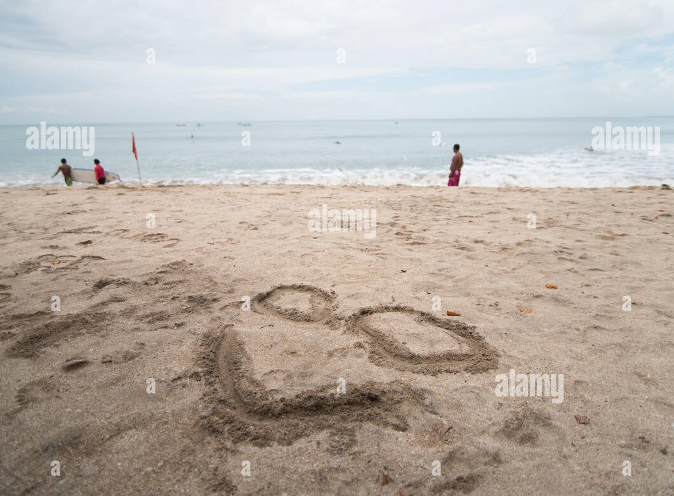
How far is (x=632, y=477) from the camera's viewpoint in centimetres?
186

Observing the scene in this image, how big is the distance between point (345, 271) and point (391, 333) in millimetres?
1306

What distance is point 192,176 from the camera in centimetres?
2254

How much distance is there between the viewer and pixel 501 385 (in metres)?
2.48

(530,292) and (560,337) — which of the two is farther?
(530,292)

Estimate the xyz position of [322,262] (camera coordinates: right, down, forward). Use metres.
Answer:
(-0.16, 0.17, 4.51)

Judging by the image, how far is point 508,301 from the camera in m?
3.53

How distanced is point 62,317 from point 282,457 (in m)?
2.41

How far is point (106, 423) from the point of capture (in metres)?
2.16

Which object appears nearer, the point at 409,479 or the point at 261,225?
the point at 409,479

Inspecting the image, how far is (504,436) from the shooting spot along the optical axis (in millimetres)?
2093

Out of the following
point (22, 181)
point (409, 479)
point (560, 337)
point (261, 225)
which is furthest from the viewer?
point (22, 181)

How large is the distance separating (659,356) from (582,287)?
3.88ft

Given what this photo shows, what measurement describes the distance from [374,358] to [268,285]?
1.55m

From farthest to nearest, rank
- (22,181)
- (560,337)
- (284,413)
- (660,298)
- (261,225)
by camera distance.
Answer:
(22,181) → (261,225) → (660,298) → (560,337) → (284,413)

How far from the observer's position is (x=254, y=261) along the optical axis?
4.54 metres

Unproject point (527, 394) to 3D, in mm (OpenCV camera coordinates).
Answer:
(1204, 923, 2412)

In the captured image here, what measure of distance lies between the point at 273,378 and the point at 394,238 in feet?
11.0

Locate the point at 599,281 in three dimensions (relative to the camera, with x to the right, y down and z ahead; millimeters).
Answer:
(2707, 344, 3941)

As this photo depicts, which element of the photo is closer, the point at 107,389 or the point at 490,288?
the point at 107,389

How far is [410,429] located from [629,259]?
13.0ft

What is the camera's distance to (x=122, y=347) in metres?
2.84

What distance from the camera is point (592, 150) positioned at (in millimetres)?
28565
